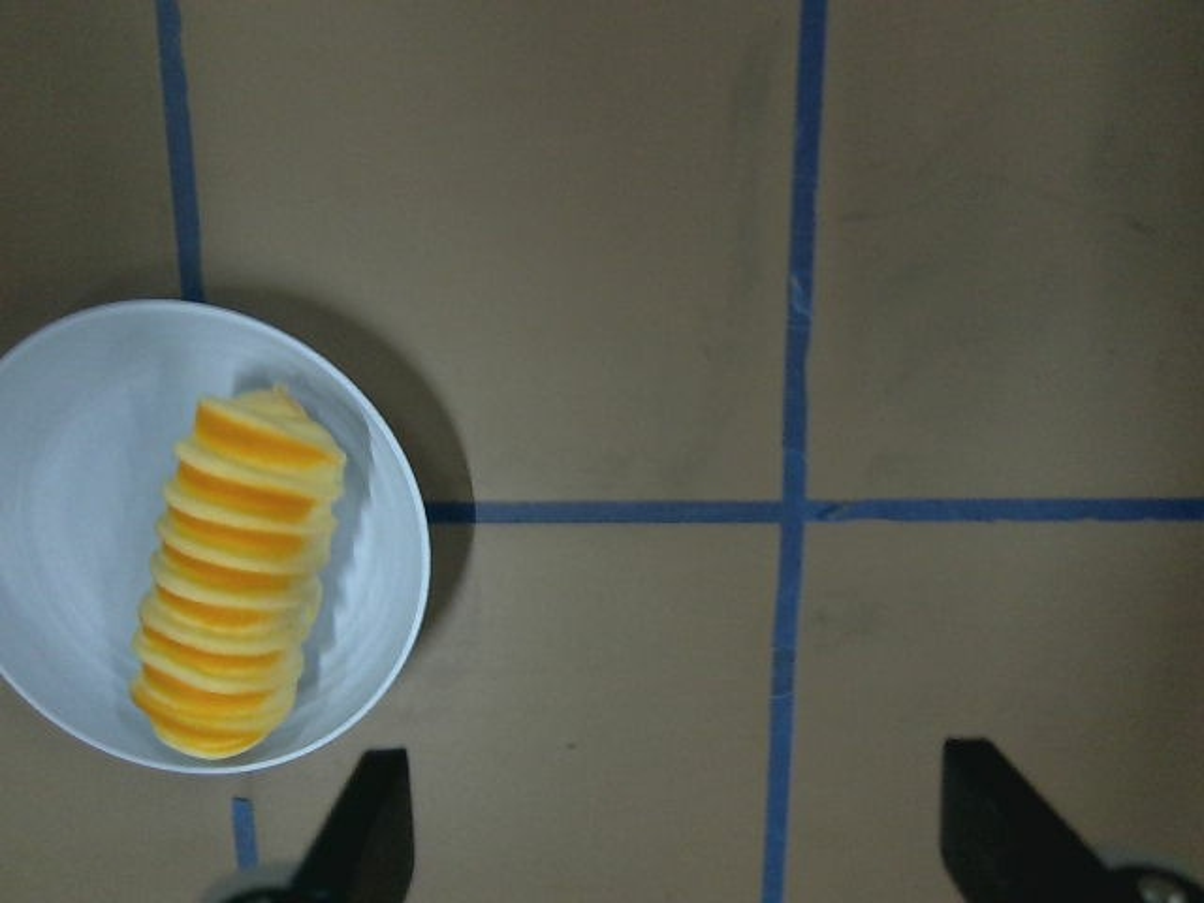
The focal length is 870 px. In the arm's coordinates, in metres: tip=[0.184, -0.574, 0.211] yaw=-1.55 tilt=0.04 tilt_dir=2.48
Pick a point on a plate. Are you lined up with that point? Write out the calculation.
Plate: pixel (102, 390)
Spot straight below the gripper: (647, 517)
Error right in the image ≈ -0.224 m
Error up in the image ≈ 0.059 m
Image right, in the arm's axes = (cos(yaw), sin(yaw)) = (cos(-1.55), sin(-1.55)) = (0.021, -1.000)
Image up, in the arm's axes = (-sin(yaw), cos(yaw)) = (1.000, 0.021)
Move = error right × image right + error up × image up = -0.224 × (0.021, -1.000) + 0.059 × (1.000, 0.021) = (0.054, 0.225) m
Goal = tip + move = (0.184, -0.574) + (0.054, 0.225) = (0.238, -0.349) m
Length of the move = √(0.054² + 0.225²) = 0.231 m
Lined up (within 0.02 m)? 0.231 ≥ 0.02, so no
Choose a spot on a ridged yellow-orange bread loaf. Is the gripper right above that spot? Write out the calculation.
Ridged yellow-orange bread loaf: pixel (228, 612)
Spot straight below the gripper: (647, 517)
Error right in the image ≈ -0.163 m
Error up in the image ≈ -0.026 m
Image right, in the arm's axes = (cos(yaw), sin(yaw)) = (cos(-1.55), sin(-1.55)) = (0.021, -1.000)
Image up, in the arm's axes = (-sin(yaw), cos(yaw)) = (1.000, 0.021)
Move = error right × image right + error up × image up = -0.163 × (0.021, -1.000) + (-0.026) × (1.000, 0.021) = (-0.029, 0.162) m
Goal = tip + move = (0.184, -0.574) + (-0.029, 0.162) = (0.155, -0.412) m
Length of the move = √((-0.029)² + 0.162²) = 0.165 m
Lined up (within 0.02 m)? 0.165 ≥ 0.02, so no
